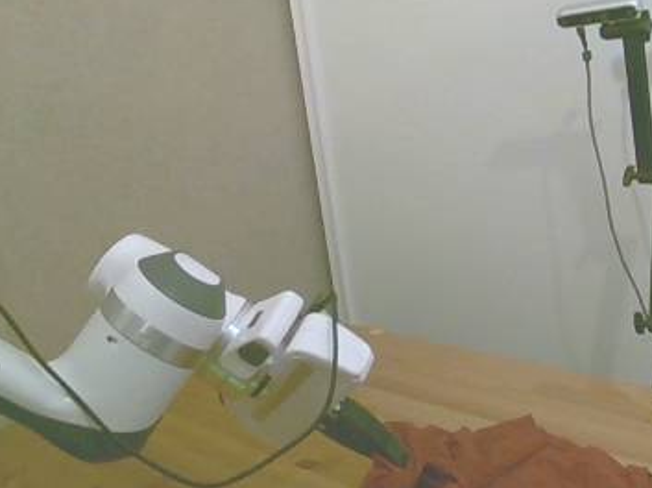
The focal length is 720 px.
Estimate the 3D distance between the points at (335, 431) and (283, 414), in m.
0.05
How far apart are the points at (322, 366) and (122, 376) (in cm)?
17.1
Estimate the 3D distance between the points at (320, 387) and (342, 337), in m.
0.06
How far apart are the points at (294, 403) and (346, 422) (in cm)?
5.3
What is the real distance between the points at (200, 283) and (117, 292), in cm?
6.7
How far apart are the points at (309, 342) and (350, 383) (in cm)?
5.3
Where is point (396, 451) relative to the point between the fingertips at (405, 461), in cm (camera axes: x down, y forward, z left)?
-1.3, -1.0, 1.0
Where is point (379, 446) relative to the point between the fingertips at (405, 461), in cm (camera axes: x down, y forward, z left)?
-2.1, -2.0, 2.6
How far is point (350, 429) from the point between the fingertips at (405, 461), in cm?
6.9
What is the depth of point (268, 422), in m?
0.73
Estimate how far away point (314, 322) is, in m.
0.65
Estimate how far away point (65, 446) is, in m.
0.56
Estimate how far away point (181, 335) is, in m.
0.57
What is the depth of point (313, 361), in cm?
63.9
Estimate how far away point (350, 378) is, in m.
0.63
